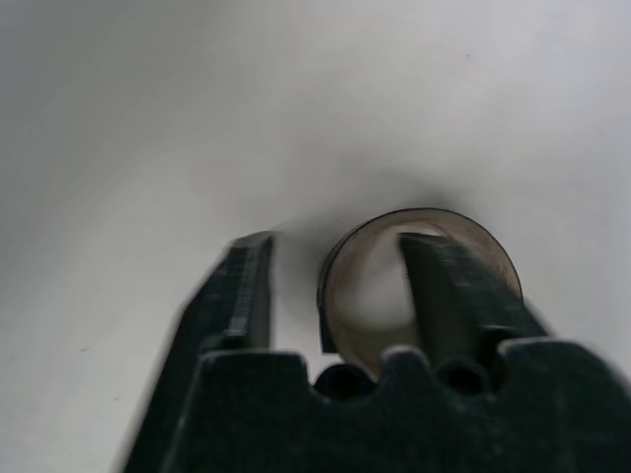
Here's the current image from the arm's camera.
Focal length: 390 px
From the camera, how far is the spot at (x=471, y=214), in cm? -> Depth: 11.4cm.
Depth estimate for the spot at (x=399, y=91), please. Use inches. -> I'd estimate 4.5in.
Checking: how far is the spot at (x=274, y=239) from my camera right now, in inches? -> Around 4.4in.
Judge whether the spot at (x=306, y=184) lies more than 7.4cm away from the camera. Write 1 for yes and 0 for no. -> 1
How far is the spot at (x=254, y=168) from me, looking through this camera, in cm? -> I'd say 11.1cm.
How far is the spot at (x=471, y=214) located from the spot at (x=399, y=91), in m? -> Close to 0.041m.
